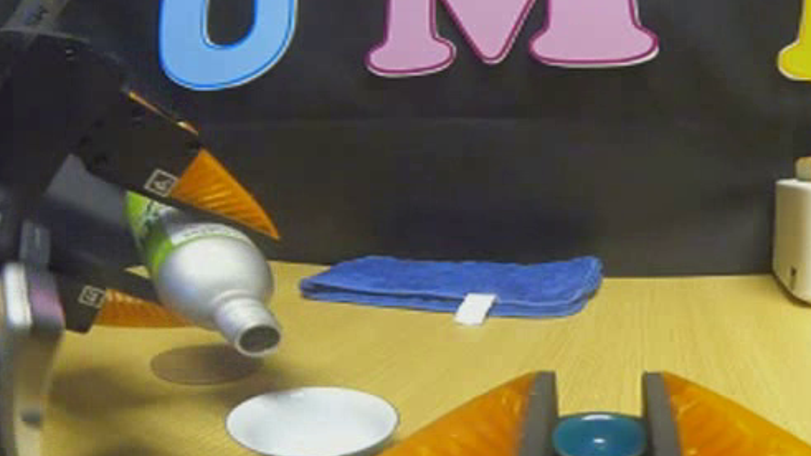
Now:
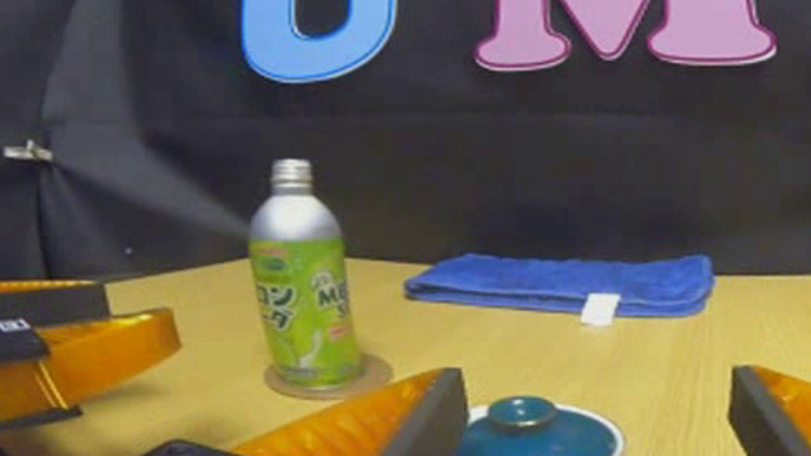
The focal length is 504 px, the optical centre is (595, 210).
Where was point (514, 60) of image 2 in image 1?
[402, 66]
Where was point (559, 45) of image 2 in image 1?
[444, 50]
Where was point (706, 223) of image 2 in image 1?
[596, 225]
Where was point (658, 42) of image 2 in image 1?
[539, 45]
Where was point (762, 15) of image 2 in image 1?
[644, 16]
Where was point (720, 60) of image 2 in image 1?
[602, 62]
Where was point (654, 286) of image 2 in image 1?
[535, 287]
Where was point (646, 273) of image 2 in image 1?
[533, 274]
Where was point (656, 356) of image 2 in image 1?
[515, 356]
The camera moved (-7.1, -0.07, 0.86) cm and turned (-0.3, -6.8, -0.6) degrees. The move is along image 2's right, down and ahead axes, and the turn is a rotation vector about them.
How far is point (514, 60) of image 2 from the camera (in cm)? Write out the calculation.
In image 1: (402, 66)
Lens distortion: too large to triangulate
Depth: about 58.2 cm
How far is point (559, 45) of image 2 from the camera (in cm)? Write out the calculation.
In image 1: (444, 50)
Lens distortion: too large to triangulate
Depth: about 56.9 cm
